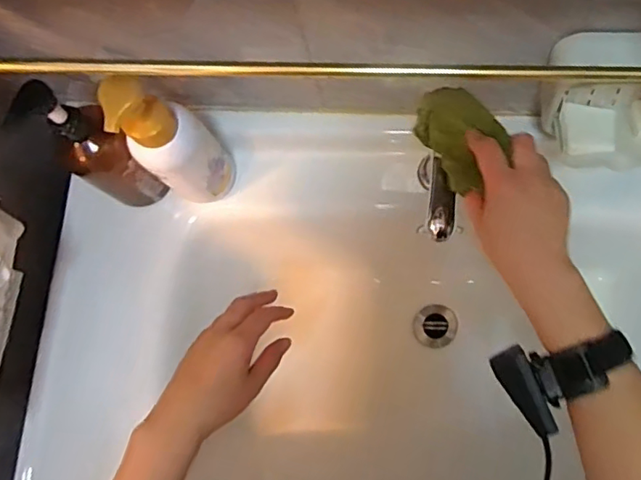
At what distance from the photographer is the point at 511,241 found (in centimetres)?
41.8

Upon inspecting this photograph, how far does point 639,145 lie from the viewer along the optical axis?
485 mm

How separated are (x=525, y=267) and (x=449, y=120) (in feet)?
0.501

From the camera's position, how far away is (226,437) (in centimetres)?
74.5

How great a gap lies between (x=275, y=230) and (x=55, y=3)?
33.4 centimetres

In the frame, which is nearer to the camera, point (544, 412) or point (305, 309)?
point (544, 412)

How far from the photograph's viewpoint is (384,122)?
0.713 meters

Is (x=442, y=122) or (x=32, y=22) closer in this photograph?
(x=442, y=122)

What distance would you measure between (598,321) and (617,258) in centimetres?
32.9

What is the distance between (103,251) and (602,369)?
0.571m

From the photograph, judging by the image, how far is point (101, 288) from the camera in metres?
0.693

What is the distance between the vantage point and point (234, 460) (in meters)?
0.697

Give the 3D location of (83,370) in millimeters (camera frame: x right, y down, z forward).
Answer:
(-263, 149, 671)

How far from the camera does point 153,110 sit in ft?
1.755

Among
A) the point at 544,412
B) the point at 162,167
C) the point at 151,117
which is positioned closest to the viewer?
the point at 544,412

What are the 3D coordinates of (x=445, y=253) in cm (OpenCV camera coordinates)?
(17.3, 1.9, 73.3)

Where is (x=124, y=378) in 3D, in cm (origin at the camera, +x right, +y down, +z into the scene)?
(-22.1, 16.1, 67.5)

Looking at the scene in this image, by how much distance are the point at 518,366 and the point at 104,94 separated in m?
0.412

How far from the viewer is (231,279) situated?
2.396 feet

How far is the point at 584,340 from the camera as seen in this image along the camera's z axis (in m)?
0.378

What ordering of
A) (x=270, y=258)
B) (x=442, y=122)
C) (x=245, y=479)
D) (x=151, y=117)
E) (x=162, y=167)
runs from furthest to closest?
(x=270, y=258) > (x=245, y=479) > (x=162, y=167) > (x=151, y=117) > (x=442, y=122)

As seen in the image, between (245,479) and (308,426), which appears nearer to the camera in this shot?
(245,479)

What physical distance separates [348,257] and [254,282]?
0.426 ft
